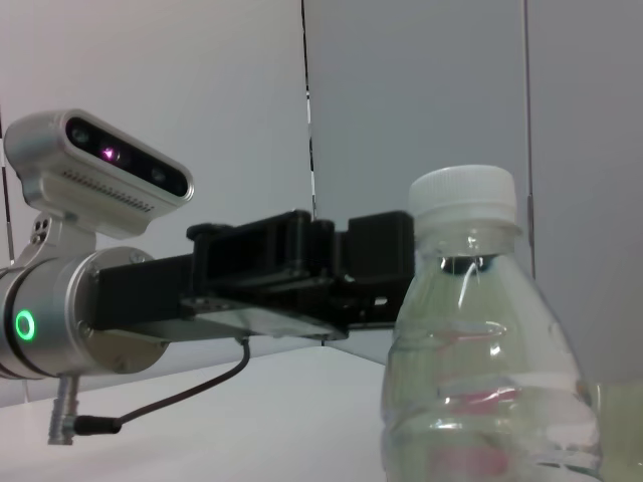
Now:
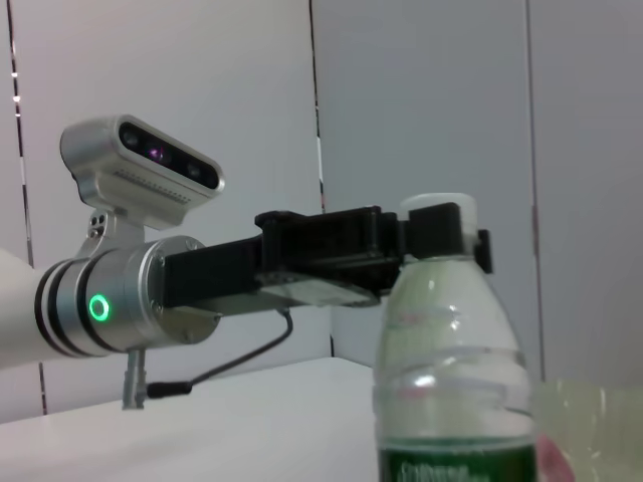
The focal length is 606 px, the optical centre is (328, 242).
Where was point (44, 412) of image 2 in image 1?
[27, 398]
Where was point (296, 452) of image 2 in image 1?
[281, 448]
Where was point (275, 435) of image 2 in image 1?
[260, 429]
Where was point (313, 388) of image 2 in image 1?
[301, 379]
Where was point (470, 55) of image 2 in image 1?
[466, 40]
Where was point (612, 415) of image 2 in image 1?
[605, 415]
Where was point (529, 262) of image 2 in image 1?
[523, 256]
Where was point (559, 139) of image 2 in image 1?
[556, 128]
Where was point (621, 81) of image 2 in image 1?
[622, 70]
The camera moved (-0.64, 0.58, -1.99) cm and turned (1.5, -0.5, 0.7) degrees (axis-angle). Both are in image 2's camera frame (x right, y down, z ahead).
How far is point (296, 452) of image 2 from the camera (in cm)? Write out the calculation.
Match in image 1: (281, 448)
Lens distortion: small
With the camera's turn undone = (281, 448) rotated by (-1.5, 0.5, -0.7) degrees = (289, 466)
Shift in y = 466 − 452 = 14 px
Pixels from centre = 466 − 242 = 224 px
Depth = (focal length × move down − pixels from centre × move ahead) / shift = (606 × 0.58 − 224 × (-1.99)) / 14 = (351.48 − (-445.76)) / 14 = 797.24 / 14 = 56.9 cm
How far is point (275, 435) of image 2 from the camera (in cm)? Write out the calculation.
Match in image 1: (260, 429)
Lens distortion: small
With the camera's turn undone = (260, 429) rotated by (-1.5, 0.5, -0.7) degrees = (267, 447)
Shift in y = 447 − 435 = 12 px
Pixels from centre = 447 − 242 = 205 px
Depth = (focal length × move down − pixels from centre × move ahead) / shift = (606 × 0.58 − 205 × (-1.99)) / 12 = (351.48 − (-407.95)) / 12 = 759.43 / 12 = 63.3 cm
